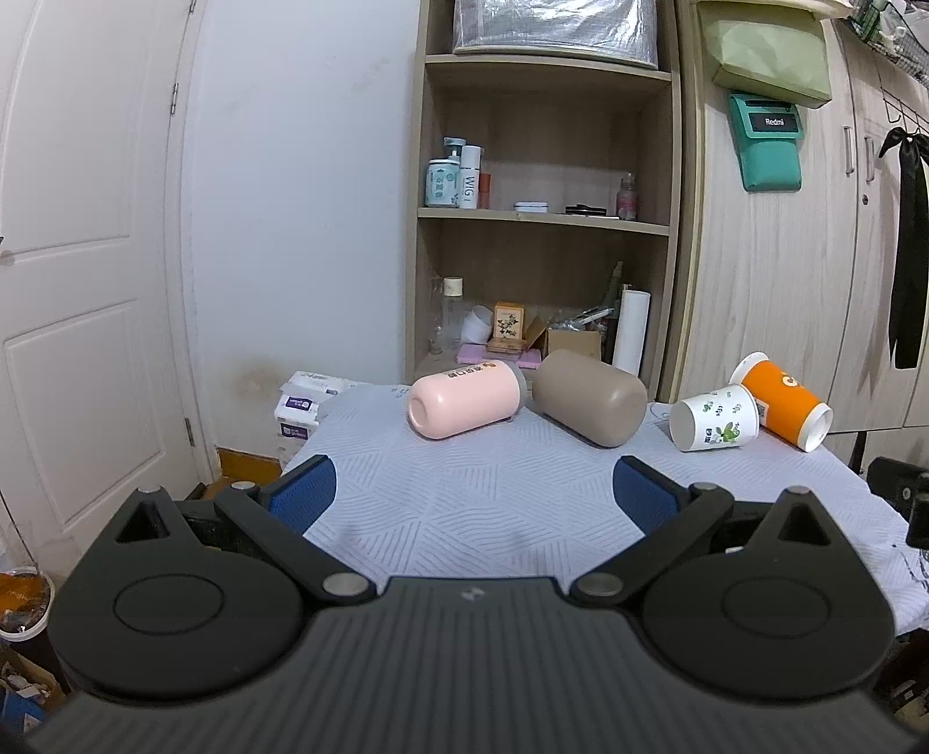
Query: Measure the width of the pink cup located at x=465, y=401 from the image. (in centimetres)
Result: 6
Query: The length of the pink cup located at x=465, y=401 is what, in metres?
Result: 0.12
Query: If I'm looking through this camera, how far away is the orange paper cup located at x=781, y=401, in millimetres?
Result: 412
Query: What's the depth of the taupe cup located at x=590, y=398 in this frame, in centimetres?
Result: 40
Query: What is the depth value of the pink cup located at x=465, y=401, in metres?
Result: 0.40
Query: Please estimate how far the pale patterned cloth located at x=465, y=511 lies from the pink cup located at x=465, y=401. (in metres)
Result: 0.12
